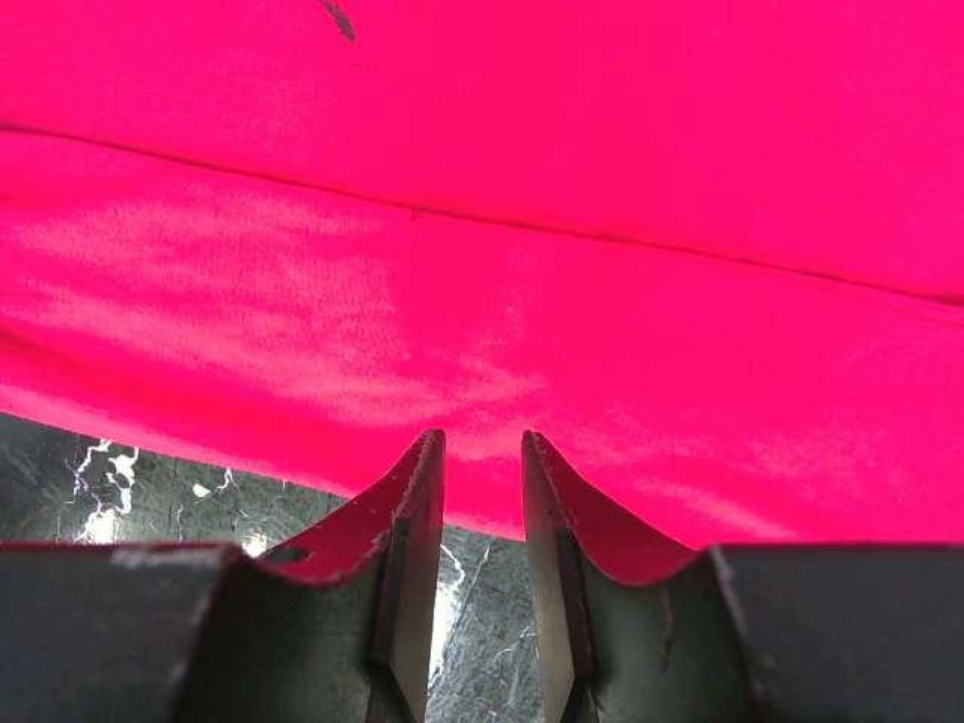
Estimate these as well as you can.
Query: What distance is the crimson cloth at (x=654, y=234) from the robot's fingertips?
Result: 86 mm
